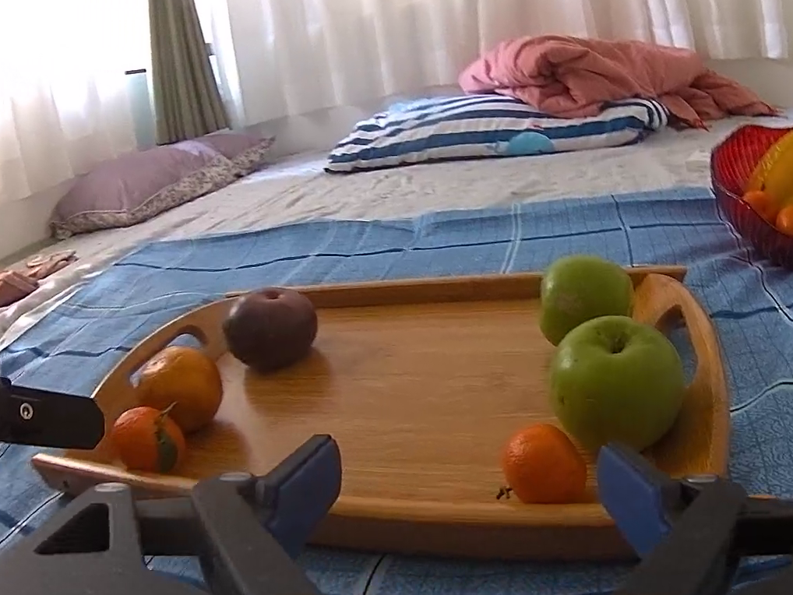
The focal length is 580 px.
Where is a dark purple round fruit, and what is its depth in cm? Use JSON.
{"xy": [272, 325], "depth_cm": 37.1}
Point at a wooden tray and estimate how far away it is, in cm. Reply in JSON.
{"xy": [419, 377], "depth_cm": 34.8}
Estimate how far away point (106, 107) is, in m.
1.390
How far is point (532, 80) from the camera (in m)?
1.123
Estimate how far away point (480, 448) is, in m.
0.279
